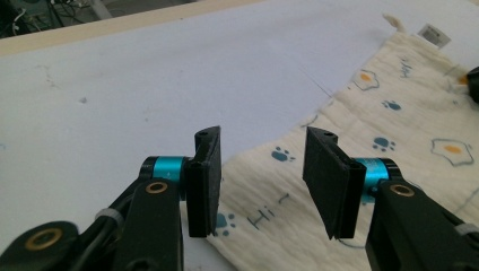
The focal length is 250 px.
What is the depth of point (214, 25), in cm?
28.1
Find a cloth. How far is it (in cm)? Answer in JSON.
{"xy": [401, 115], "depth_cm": 20.8}
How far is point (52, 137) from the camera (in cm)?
17.6
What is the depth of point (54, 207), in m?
0.145
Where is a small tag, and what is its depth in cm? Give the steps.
Location: (429, 32)
Endpoints: (422, 28), (446, 43)
Size in pixels = √((446 - 422)² + (43 - 28)²) = 28 px
Physical size ≈ 3.3 cm
Distance from the camera = focal length × physical size / size in pixels = 250 × 3.3 / 28 = 29.5 cm
